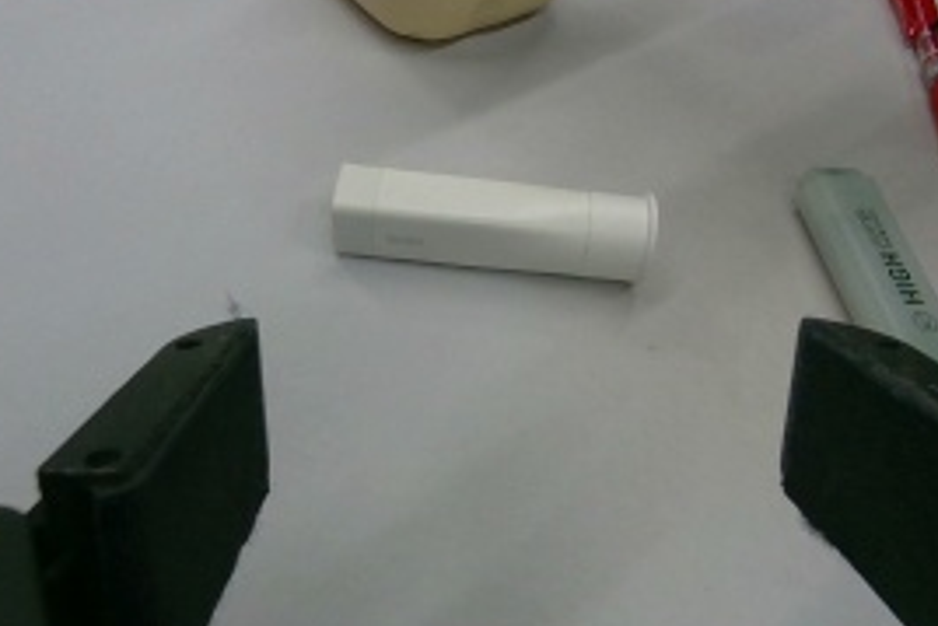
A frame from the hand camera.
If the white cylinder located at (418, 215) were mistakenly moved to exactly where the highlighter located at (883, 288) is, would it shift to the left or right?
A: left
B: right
B
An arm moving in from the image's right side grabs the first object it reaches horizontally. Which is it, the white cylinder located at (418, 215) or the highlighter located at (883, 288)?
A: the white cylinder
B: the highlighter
B
